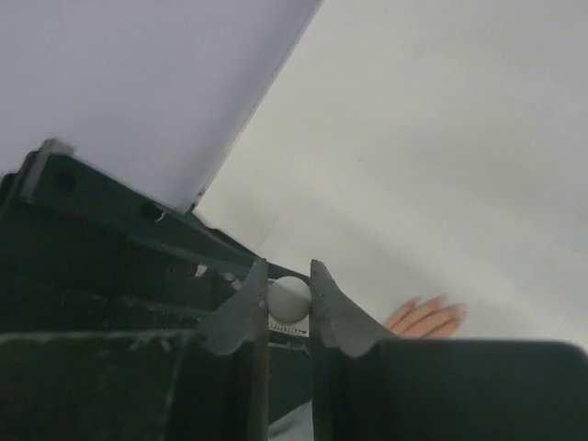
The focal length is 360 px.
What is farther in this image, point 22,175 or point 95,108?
point 95,108

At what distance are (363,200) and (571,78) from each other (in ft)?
1.025

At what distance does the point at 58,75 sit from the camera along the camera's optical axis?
1.882 ft

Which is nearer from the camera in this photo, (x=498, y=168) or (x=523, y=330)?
(x=523, y=330)

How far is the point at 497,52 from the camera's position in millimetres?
516

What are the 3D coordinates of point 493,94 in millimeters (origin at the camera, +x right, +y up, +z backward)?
(283, 187, -506)

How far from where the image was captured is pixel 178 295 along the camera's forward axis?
0.177 meters

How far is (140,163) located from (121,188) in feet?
2.187

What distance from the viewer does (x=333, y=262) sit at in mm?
580

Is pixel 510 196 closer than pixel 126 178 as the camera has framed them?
Yes

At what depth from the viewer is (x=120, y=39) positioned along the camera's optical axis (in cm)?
60.6

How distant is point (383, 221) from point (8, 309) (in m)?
0.492

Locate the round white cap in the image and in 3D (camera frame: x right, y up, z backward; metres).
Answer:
[289, 296], at (-0.002, -0.023, -0.119)

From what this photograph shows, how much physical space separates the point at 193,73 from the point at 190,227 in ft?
2.184

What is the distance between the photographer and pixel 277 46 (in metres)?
0.815

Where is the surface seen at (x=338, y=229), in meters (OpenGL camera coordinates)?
(0.071, -0.007, -0.589)

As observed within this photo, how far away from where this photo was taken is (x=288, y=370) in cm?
57.3

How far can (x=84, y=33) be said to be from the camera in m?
0.569
